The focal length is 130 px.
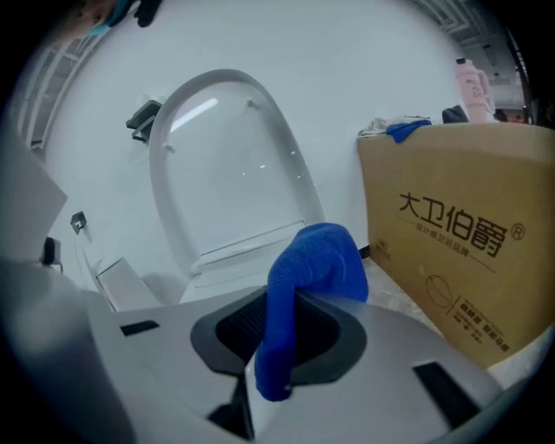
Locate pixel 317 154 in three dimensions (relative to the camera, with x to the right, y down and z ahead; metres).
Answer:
(0.152, -0.276, 0.484)

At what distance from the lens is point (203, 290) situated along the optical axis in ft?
0.844

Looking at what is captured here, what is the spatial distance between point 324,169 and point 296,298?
1.747 ft

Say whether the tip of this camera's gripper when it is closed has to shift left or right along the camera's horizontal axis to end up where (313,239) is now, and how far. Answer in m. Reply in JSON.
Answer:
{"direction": "right", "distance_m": 0.035}

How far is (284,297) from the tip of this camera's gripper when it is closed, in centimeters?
1.9

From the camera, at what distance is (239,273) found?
274 millimetres

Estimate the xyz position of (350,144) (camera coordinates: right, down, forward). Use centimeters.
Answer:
(30.3, -33.7, 47.3)

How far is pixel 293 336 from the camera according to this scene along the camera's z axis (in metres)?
0.085

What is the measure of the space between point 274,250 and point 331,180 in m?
0.412

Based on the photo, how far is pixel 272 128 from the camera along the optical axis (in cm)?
26.3

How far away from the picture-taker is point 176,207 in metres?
0.308

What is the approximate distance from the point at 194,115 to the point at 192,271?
430 millimetres

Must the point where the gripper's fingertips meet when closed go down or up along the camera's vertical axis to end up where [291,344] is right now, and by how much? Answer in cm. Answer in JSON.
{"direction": "down", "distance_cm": 4.5}

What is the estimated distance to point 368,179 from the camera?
19.36 inches

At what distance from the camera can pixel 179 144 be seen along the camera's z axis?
274 millimetres

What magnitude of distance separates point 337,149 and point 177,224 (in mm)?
632

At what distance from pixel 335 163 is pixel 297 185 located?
0.332 meters

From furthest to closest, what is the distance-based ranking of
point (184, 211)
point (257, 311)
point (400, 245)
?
1. point (400, 245)
2. point (184, 211)
3. point (257, 311)

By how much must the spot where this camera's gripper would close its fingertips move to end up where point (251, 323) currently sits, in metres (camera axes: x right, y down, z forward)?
(-0.012, 0.014, -0.034)

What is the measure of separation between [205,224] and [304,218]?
262 millimetres

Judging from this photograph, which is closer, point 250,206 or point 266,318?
point 266,318

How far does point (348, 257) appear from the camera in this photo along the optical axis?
106 mm

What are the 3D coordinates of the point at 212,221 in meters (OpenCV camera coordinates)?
(-0.177, -0.004, 0.323)

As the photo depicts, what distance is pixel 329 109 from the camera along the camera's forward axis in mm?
415

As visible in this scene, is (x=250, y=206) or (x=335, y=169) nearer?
(x=250, y=206)

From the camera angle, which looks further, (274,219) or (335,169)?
(335,169)

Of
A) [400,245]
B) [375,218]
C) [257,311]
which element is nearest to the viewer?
[257,311]
